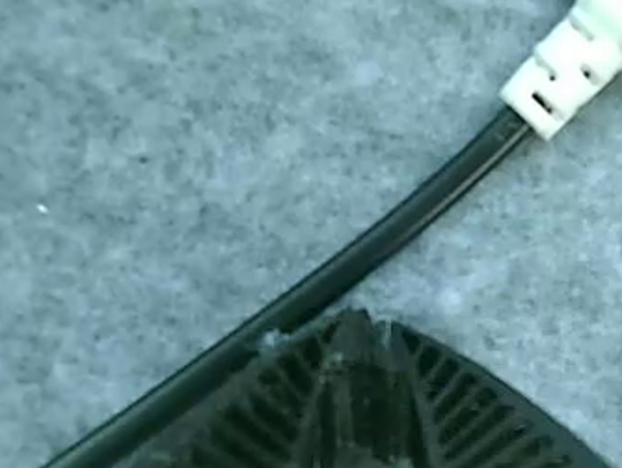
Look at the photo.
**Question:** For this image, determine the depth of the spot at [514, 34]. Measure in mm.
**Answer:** 127

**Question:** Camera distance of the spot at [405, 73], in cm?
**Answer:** 12.9

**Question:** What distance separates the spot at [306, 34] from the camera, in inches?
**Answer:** 5.1

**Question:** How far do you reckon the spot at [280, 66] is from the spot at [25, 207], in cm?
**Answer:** 4.4

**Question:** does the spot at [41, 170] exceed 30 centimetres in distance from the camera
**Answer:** No

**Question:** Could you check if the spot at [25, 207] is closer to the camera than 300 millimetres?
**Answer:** Yes

